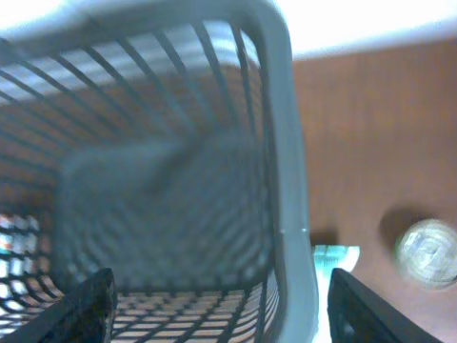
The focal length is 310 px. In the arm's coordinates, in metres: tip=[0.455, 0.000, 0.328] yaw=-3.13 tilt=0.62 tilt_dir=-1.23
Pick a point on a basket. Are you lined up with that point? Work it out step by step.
Basket: pixel (111, 131)
Spot straight below the gripper: (282, 233)
Error right in the image ~ -0.234 m
Error up in the image ~ 0.141 m
Image right, in the arm's axes = (cos(yaw), sin(yaw)) = (cos(-3.13), sin(-3.13)) = (-1.000, -0.012)
Image up, in the arm's axes = (-sin(yaw), cos(yaw)) = (0.012, -1.000)
Move = error right * image right + error up * image up = -0.234 * (-1.000, -0.012) + 0.141 * (0.012, -1.000) = (0.236, -0.138) m
Target = tip + move = (0.455, 0.000) + (0.236, -0.138) = (0.691, -0.138) m
Distance to move = sqrt(0.236**2 + (-0.138)**2) = 0.273 m
Lined up (within 0.02 m)? 0.273 >= 0.02, so no
